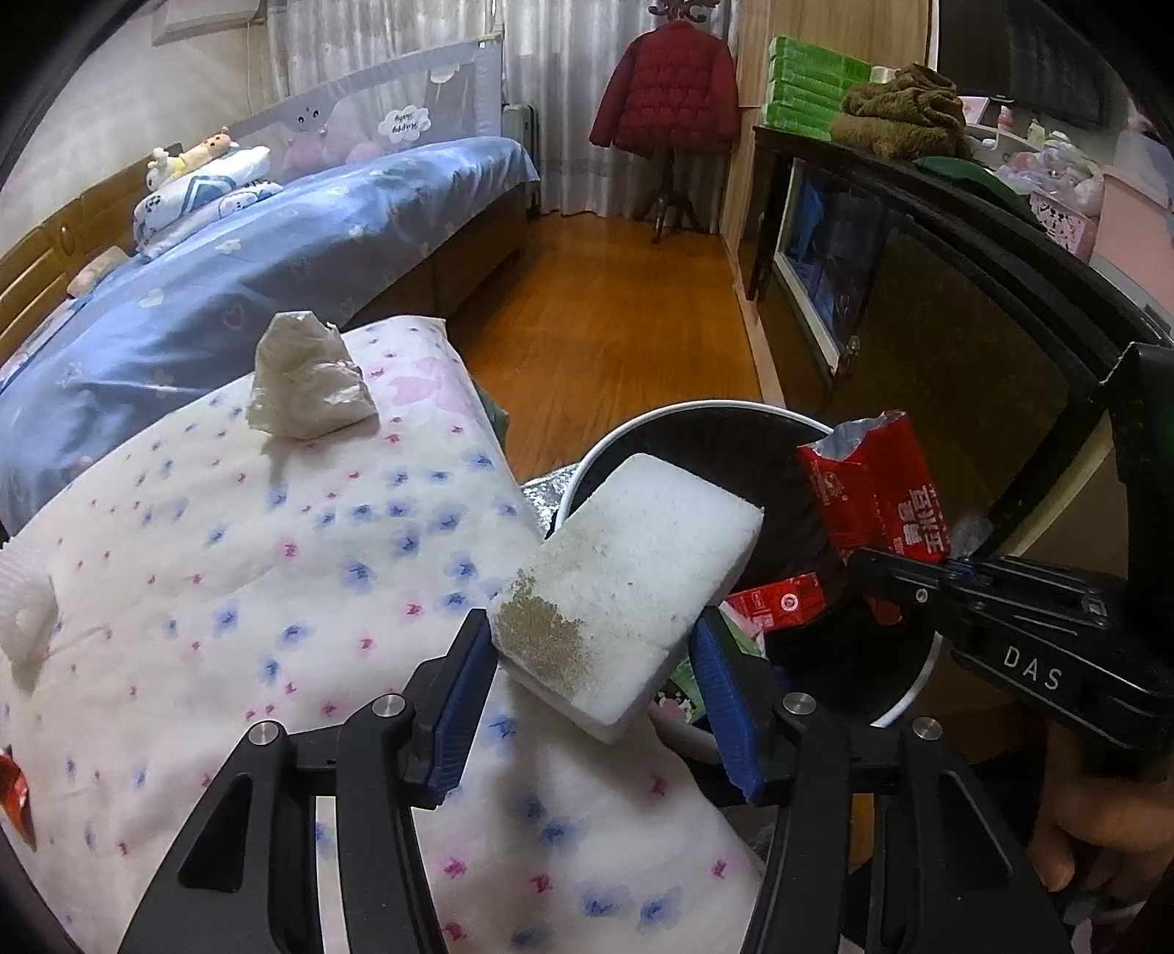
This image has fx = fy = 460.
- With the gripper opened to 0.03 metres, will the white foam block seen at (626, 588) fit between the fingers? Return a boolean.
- False
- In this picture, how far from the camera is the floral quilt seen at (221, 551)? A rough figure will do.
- 16 centimetres.
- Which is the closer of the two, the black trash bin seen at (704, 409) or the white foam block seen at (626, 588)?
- The white foam block.
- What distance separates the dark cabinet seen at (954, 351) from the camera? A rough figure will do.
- 26 centimetres.
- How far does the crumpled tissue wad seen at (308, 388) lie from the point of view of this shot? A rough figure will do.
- 19 centimetres.
